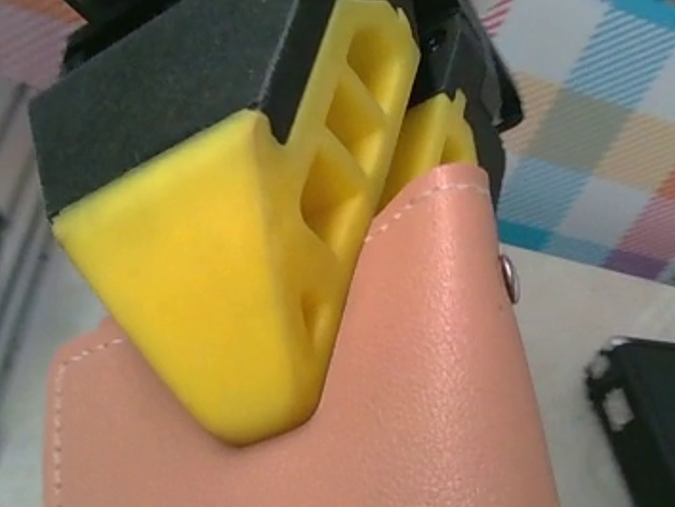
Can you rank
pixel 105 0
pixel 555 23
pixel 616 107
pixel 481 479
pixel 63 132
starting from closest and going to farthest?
1. pixel 481 479
2. pixel 63 132
3. pixel 105 0
4. pixel 555 23
5. pixel 616 107

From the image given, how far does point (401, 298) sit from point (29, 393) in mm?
475

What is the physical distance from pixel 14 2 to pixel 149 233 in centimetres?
67.8

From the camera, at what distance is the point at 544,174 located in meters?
0.82

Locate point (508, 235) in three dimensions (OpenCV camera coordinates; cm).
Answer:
(20.4, -2.1, 88.2)

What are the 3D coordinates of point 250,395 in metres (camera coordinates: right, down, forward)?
(-0.010, 0.018, 0.093)

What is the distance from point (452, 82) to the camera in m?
0.13

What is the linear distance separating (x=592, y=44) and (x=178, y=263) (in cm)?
70.5

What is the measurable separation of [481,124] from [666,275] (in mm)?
884

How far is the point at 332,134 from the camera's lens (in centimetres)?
10.5

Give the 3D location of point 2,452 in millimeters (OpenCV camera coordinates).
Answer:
(-204, 123, 475)

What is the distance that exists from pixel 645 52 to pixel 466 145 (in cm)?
67.8

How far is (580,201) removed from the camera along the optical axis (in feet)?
2.78

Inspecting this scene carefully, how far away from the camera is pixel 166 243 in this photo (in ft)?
0.31

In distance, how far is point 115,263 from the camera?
97 millimetres

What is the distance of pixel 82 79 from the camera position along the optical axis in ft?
0.39

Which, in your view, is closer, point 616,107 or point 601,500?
point 601,500

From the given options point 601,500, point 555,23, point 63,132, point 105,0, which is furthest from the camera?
point 555,23

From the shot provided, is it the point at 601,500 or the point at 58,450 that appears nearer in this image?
the point at 58,450

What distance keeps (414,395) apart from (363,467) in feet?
0.03

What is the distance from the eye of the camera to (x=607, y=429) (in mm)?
622

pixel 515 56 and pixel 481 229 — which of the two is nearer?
pixel 481 229

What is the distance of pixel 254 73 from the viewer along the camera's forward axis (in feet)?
0.30
